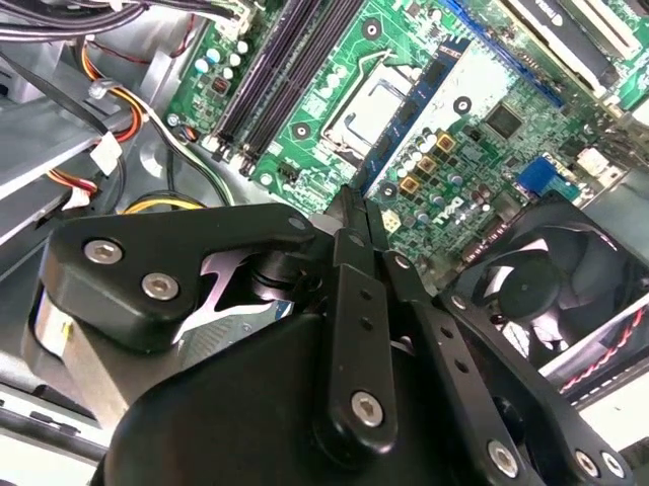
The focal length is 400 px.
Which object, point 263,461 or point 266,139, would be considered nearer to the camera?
point 263,461

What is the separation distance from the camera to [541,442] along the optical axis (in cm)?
8.3

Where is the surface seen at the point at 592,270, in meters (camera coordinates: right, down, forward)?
(0.130, 0.015, 0.192)

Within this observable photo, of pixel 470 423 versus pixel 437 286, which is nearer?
pixel 470 423

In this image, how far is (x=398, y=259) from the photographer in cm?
12.4

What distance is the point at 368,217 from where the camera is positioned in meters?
0.148

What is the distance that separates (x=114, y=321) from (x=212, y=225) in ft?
0.107

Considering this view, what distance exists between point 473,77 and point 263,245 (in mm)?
213

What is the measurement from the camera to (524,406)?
91 mm

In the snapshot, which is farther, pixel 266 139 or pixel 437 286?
pixel 437 286

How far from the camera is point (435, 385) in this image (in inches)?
3.10

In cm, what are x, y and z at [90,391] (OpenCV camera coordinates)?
(-4.1, 2.7, 7.1)

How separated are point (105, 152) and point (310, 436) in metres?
0.196

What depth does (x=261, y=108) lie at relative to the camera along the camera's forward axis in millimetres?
262

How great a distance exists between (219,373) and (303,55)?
0.223 metres

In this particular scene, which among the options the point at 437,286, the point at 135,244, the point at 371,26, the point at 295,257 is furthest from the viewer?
the point at 437,286

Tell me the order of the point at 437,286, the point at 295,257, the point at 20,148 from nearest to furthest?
the point at 295,257, the point at 20,148, the point at 437,286

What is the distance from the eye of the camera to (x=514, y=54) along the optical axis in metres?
0.221

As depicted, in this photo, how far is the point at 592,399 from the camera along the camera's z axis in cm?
17.2

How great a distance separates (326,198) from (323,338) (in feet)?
0.728

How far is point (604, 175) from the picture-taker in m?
0.248

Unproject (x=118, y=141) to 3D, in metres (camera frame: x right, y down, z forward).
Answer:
(-0.124, -0.060, 0.241)

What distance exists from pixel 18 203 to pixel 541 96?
31.3 centimetres
